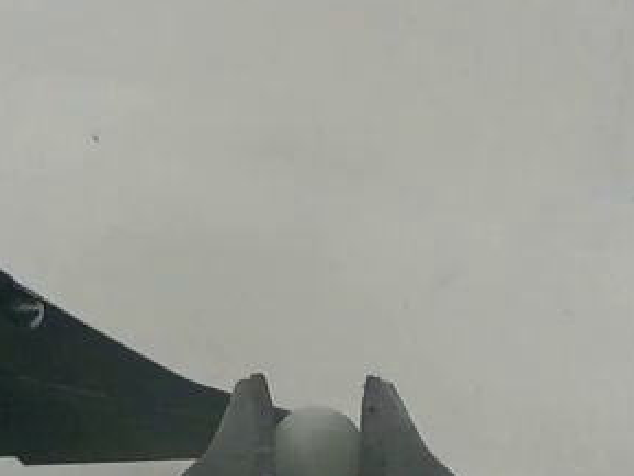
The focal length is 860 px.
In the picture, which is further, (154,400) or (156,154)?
(156,154)

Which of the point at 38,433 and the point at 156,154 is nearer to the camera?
the point at 38,433

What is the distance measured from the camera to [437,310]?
462 mm

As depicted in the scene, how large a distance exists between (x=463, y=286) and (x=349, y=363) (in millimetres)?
75

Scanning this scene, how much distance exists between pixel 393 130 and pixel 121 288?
0.18 metres

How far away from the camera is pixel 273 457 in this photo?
0.368 feet

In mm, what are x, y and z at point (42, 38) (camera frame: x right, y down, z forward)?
(-174, -126, 557)

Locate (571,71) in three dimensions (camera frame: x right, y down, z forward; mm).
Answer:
(151, -98, 512)

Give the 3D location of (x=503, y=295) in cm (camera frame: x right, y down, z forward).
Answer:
(10.1, 3.1, 46.2)

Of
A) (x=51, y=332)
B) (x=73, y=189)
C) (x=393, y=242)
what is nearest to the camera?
(x=51, y=332)

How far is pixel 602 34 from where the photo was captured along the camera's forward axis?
52.0 centimetres

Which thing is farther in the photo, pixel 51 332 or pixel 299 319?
pixel 299 319

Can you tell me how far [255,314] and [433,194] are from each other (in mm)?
122

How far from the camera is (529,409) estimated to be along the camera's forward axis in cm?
43.7

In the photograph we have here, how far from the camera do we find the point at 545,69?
1.686 feet

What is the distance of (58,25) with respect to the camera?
56.0cm

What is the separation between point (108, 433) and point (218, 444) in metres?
0.06

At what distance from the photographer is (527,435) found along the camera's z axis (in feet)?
1.42

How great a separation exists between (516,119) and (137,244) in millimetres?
231

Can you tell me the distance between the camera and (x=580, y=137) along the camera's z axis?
1.622ft

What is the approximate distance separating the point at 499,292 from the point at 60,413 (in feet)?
1.13

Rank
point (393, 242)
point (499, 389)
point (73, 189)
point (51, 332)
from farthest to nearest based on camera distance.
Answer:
1. point (73, 189)
2. point (393, 242)
3. point (499, 389)
4. point (51, 332)

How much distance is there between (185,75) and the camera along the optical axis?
53.5cm
